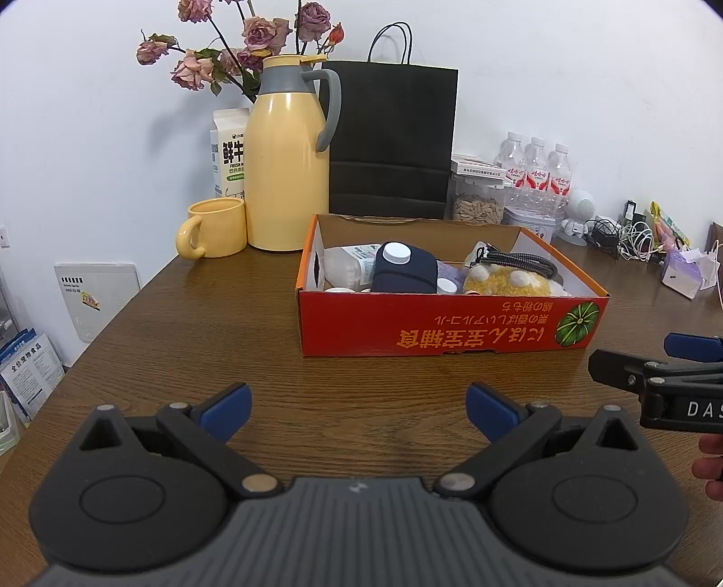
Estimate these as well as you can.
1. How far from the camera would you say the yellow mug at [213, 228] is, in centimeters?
Maybe 47.2 centimeters.
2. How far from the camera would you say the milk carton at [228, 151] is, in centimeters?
Maybe 51.6 centimeters.
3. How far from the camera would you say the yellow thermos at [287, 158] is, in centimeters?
Maybe 45.0 centimeters.
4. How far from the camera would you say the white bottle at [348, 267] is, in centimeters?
Maybe 38.8 centimeters.
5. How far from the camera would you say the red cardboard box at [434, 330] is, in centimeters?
Maybe 29.7 centimeters.
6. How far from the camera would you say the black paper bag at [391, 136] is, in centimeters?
Maybe 56.6 centimeters.
